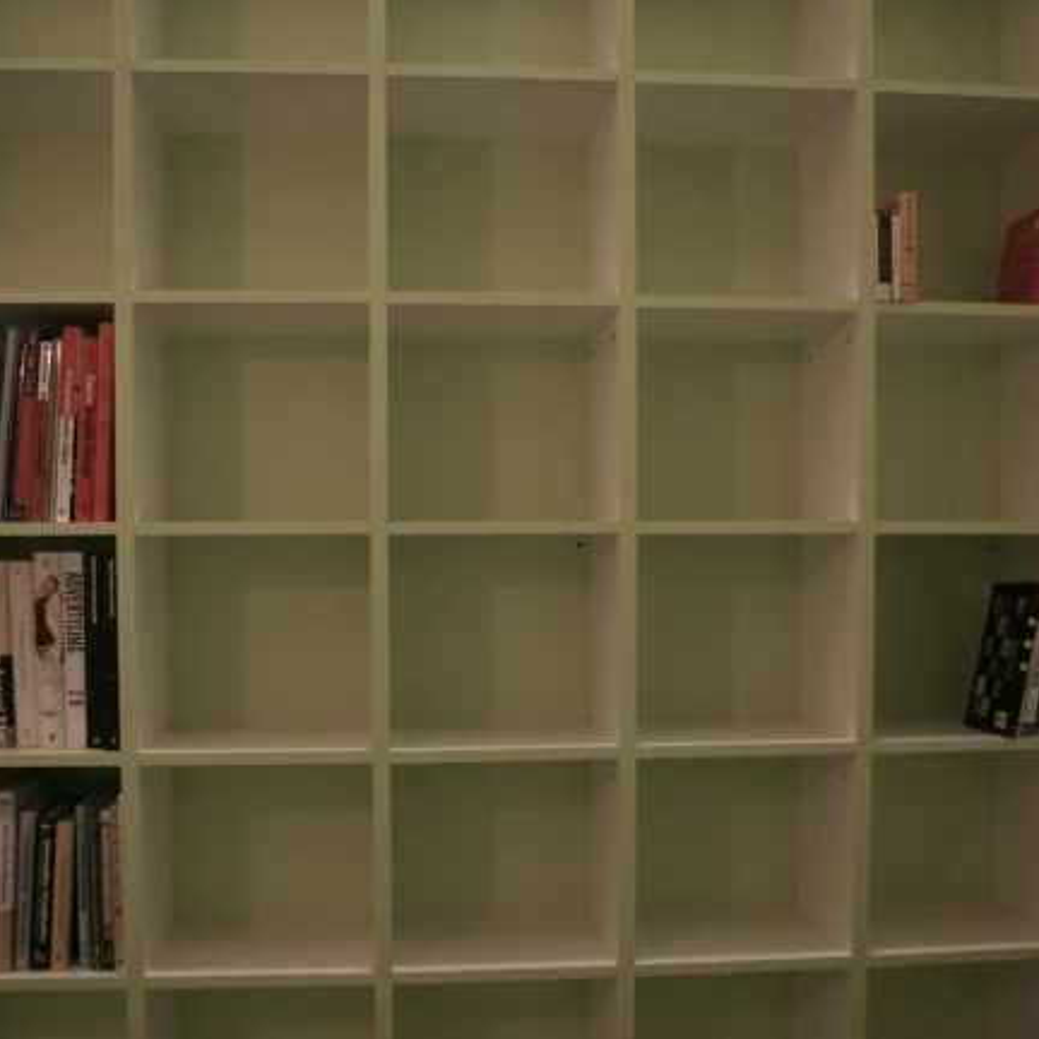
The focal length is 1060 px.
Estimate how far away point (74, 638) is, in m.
1.861
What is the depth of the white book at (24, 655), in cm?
186.6
